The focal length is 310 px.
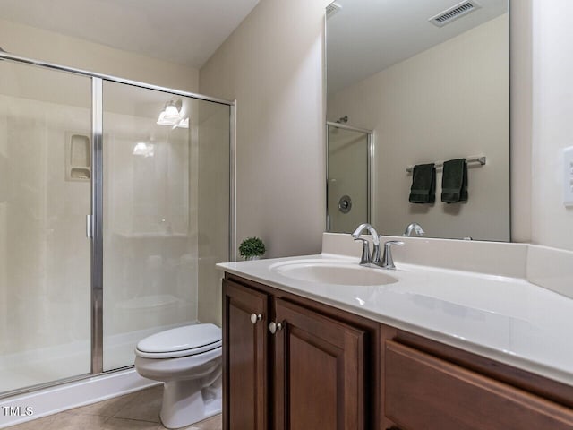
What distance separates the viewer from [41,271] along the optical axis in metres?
2.23

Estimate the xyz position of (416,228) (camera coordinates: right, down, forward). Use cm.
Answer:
(47, 5, 113)

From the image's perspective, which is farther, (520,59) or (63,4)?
(63,4)

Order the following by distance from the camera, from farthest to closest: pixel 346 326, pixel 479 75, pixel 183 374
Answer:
1. pixel 183 374
2. pixel 479 75
3. pixel 346 326

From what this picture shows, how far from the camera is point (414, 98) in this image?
1.17m

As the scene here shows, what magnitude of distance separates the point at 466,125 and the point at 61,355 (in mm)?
2708

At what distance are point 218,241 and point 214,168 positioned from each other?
576mm

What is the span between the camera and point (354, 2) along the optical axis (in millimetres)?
1394

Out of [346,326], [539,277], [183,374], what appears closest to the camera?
[346,326]

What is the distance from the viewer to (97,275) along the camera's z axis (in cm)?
208

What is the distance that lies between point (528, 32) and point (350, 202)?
0.81 meters

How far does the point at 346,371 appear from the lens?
65 centimetres

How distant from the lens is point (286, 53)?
1751 mm

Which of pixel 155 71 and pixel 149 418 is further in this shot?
pixel 155 71

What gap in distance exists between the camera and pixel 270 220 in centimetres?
188

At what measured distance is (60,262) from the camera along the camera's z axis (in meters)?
2.27

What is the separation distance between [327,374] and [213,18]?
2.31 metres

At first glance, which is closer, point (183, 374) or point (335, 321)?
point (335, 321)

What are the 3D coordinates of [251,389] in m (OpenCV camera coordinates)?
(-0.11, 0.55, 1.00)

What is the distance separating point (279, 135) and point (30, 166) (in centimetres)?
175

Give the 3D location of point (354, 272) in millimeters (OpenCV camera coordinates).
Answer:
(250, 214, 1164)

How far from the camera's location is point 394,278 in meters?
0.97

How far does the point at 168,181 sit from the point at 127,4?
3.91 feet
